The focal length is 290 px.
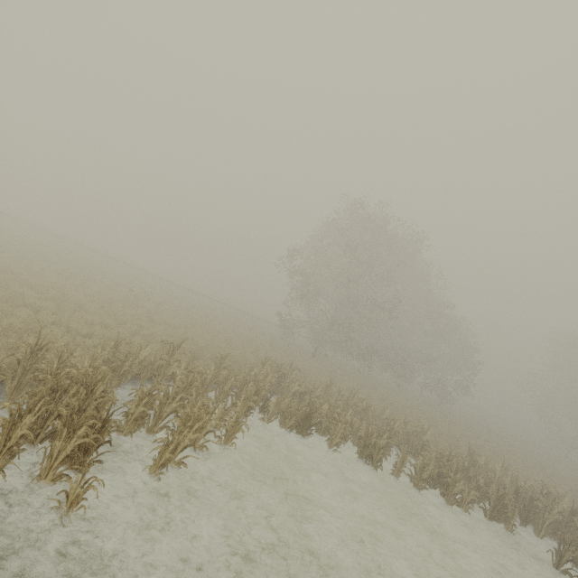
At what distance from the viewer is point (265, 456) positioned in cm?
1027

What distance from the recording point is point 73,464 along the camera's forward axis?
583cm

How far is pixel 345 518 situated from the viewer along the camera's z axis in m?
8.95

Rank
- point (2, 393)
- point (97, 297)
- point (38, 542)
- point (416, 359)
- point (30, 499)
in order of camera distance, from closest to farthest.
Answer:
point (38, 542) < point (30, 499) < point (2, 393) < point (97, 297) < point (416, 359)

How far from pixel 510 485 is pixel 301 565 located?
13378 mm

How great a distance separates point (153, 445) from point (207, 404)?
177cm

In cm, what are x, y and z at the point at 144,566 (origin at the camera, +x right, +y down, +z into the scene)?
(-258, 497, 517)

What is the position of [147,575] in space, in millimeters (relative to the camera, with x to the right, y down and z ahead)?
(-2472, 5015, 5055)

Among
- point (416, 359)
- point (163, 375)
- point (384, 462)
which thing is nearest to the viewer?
point (163, 375)

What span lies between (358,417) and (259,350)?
35.2 feet

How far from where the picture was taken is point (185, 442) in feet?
23.7

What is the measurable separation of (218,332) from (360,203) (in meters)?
18.9

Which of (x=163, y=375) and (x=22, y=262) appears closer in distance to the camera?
(x=163, y=375)

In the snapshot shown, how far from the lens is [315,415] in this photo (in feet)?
38.7

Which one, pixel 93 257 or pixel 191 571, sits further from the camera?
pixel 93 257

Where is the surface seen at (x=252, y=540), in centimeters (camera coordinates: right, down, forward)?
(-85, 586, 673)

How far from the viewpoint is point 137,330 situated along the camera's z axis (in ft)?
50.7

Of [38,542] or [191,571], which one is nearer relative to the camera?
[38,542]

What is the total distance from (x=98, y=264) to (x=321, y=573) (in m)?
32.1

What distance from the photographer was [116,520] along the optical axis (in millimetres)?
5672

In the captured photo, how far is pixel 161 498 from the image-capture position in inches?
262

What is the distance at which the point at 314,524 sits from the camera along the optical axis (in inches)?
320
